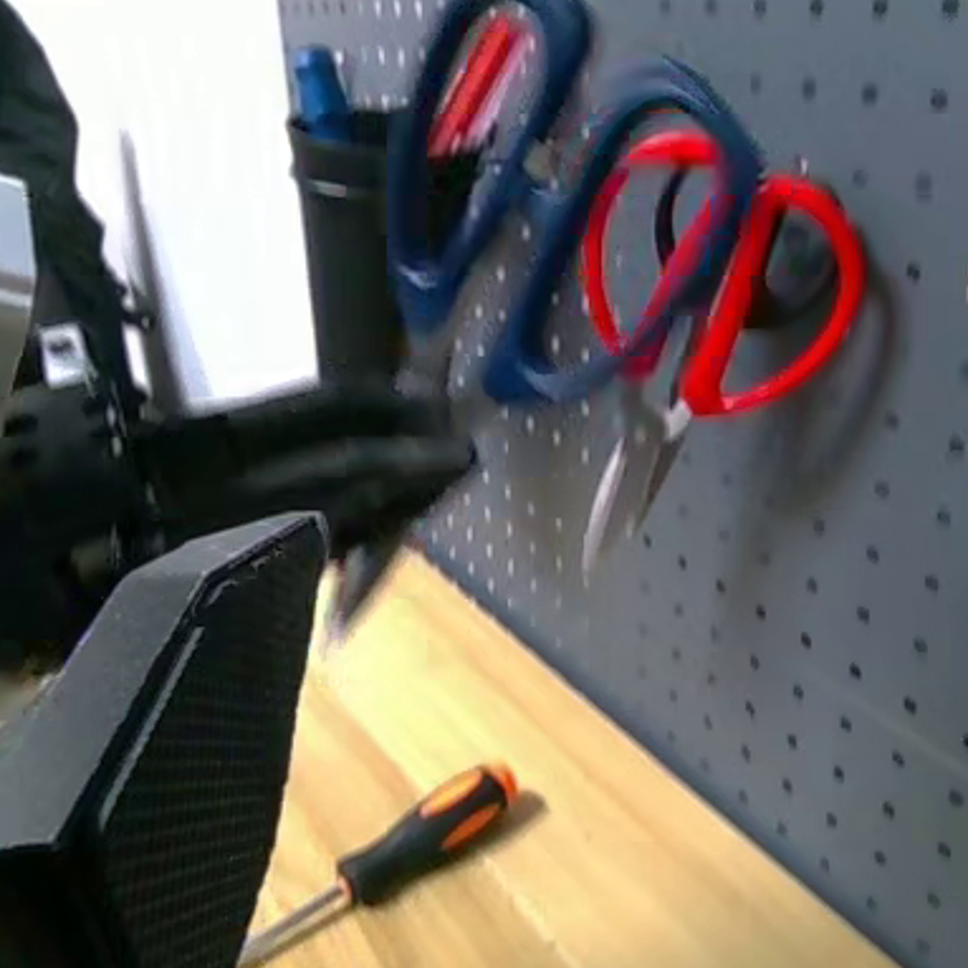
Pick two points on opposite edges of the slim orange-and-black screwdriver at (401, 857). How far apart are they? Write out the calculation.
Real span ≈ 12.8 cm
Opposite edges: (254, 967), (512, 776)
Span in pixels = √((512 - 254)² + (967 - 776)²) = 321 px
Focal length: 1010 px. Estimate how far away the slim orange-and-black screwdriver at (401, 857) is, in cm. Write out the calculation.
Distance = focal length · real span / span in pixels = 1010 · 12.8 / 321 = 40.3 cm
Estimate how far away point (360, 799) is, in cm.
46.1
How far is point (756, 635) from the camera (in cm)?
42.4
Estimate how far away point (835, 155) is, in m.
0.316
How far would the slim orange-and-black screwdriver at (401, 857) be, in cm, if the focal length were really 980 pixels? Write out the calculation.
Distance = focal length · real span / span in pixels = 980 · 12.8 / 321 = 39.1 cm
